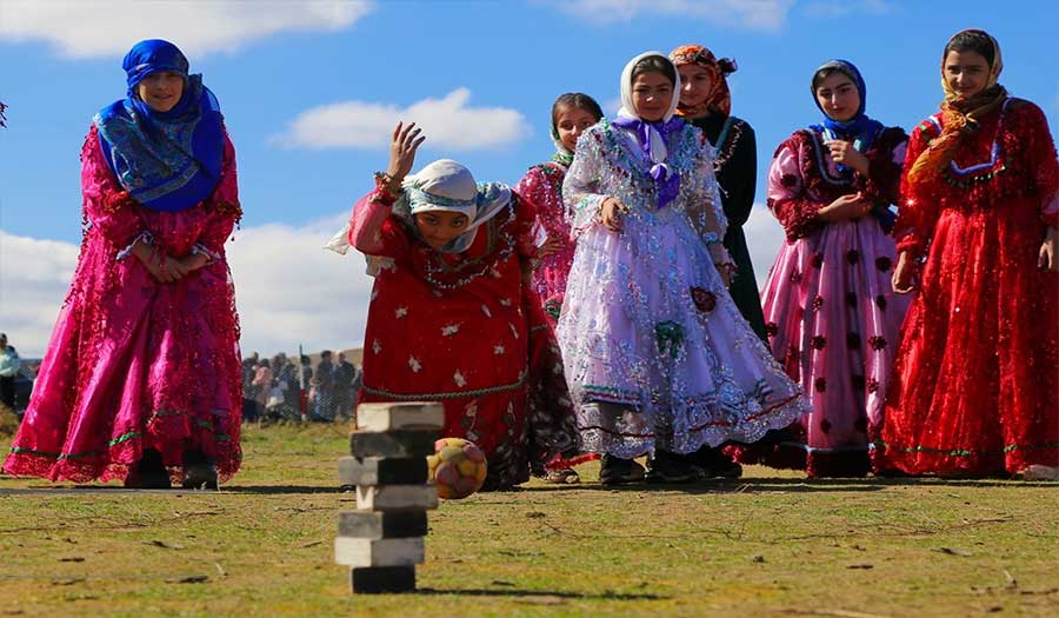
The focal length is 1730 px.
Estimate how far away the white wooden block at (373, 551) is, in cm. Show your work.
Endpoints: (334, 551), (425, 552)
Real size ≈ 22.4 cm
Size in pixels = √((425 − 334)² + (552 − 551)²) = 91 px
Depth = focal length × real size ÷ size in pixels = 1730 × 22.4 ÷ 91 = 425.8 cm
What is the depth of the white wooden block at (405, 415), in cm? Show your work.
Endpoints: (356, 418), (444, 415)
Real size ≈ 22.2 cm
Size in pixels = √((444 − 356)² + (418 − 415)²) = 88 px
Depth = focal length × real size ÷ size in pixels = 1730 × 22.2 ÷ 88 = 436.4 cm
